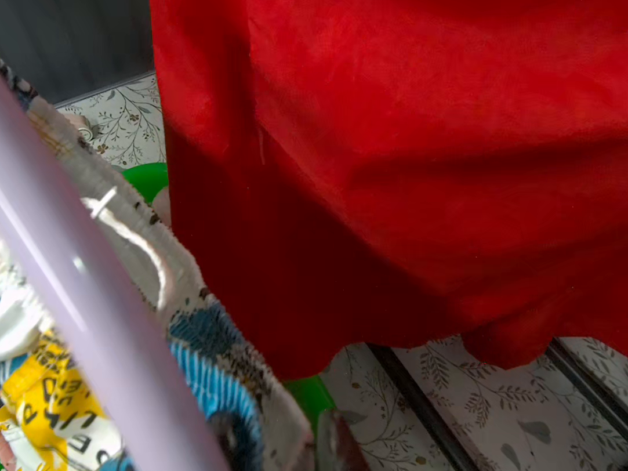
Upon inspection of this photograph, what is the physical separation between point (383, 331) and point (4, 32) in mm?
692

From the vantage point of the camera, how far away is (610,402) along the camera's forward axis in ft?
1.426

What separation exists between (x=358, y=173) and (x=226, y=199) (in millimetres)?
87

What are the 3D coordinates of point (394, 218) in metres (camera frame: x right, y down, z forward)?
(0.046, -0.010, 0.234)

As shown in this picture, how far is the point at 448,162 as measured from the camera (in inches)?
7.73

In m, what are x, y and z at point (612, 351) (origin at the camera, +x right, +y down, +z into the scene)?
(0.329, 0.118, 0.474)

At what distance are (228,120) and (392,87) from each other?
86 mm

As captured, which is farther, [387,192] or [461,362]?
[461,362]

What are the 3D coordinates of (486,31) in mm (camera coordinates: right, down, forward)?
(69, -78, 160)

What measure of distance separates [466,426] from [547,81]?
35.3cm

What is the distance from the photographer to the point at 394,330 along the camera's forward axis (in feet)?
1.242

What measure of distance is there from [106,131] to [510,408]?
63.8 centimetres

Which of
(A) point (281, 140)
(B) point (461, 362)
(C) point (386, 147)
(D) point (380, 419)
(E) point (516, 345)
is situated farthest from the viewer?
(B) point (461, 362)

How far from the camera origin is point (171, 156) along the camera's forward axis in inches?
8.45

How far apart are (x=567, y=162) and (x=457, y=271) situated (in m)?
0.100

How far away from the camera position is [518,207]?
0.219 metres

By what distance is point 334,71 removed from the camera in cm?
16.9

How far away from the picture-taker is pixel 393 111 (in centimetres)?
17.7

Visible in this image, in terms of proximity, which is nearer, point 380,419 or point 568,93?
point 568,93

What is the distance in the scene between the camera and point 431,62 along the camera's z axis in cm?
16.5

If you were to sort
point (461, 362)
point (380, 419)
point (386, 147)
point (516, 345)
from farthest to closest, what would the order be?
point (461, 362), point (380, 419), point (516, 345), point (386, 147)

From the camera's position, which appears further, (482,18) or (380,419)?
(380,419)

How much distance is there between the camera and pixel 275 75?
17.7cm
